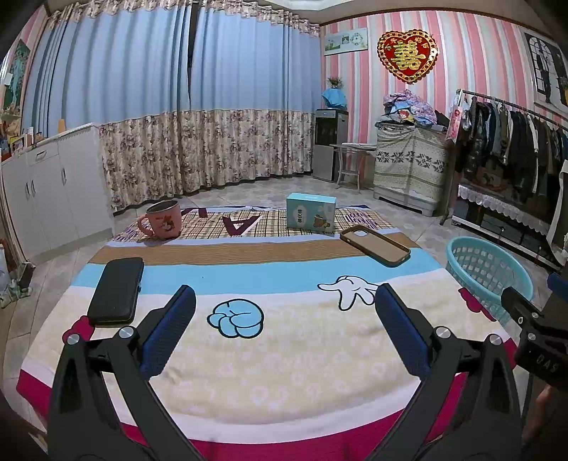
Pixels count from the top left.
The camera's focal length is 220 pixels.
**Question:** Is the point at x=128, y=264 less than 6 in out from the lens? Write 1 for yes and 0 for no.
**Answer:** 0

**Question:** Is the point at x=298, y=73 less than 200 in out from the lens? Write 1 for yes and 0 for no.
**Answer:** 1

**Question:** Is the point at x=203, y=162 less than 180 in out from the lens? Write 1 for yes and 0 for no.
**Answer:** 1

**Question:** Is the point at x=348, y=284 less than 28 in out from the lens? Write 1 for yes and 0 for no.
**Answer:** 1

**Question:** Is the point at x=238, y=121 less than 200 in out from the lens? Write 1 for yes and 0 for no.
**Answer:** 1

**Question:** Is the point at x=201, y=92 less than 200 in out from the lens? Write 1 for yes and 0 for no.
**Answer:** 1

